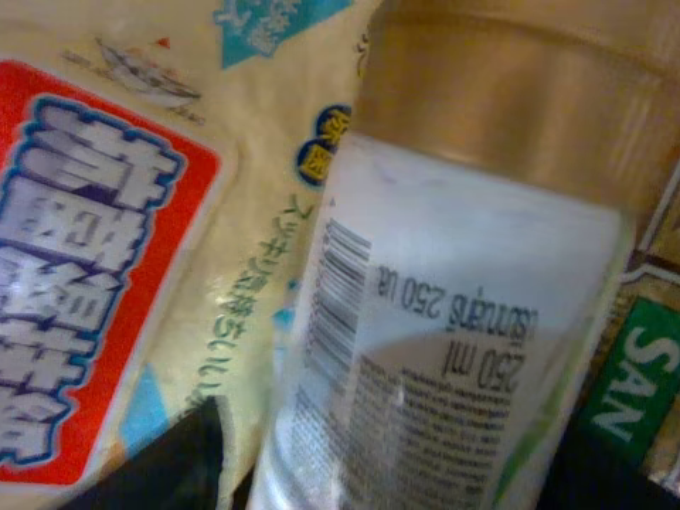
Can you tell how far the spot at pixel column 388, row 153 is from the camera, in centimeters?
6.1
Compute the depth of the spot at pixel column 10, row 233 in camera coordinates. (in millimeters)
90
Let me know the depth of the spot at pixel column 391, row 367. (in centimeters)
6.1
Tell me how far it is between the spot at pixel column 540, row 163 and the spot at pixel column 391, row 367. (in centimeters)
3.2
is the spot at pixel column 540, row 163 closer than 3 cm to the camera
No.
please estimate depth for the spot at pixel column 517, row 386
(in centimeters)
5.9
